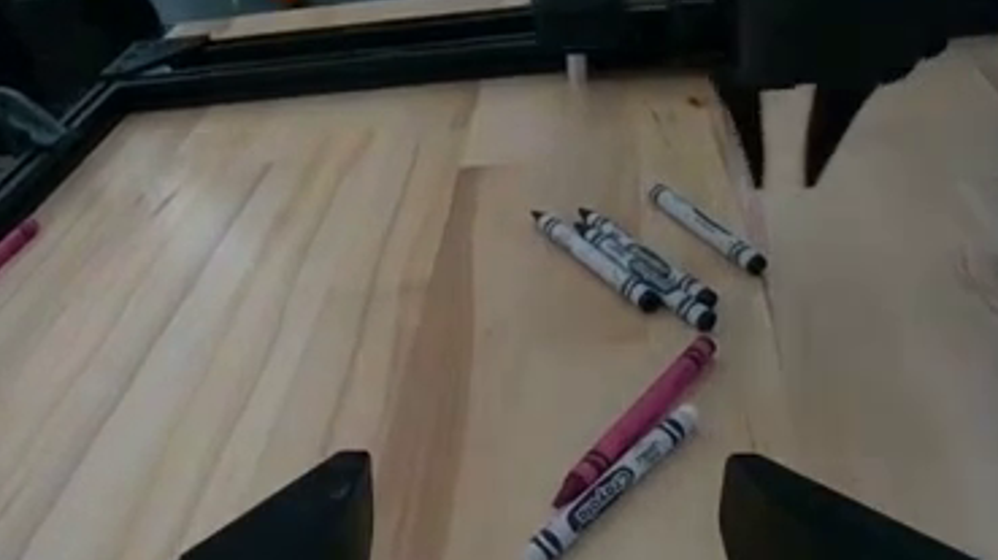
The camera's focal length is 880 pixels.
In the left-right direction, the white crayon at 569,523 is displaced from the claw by 17 mm right.
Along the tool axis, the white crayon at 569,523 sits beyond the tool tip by 132 mm.
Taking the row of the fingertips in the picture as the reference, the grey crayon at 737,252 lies above it.
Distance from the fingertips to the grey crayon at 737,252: 276 mm.
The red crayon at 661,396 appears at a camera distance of 301 mm.
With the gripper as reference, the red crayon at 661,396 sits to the right.
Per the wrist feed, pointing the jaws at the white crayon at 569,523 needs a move down.
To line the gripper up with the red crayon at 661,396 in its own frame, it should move 52 mm right and 64 mm down.
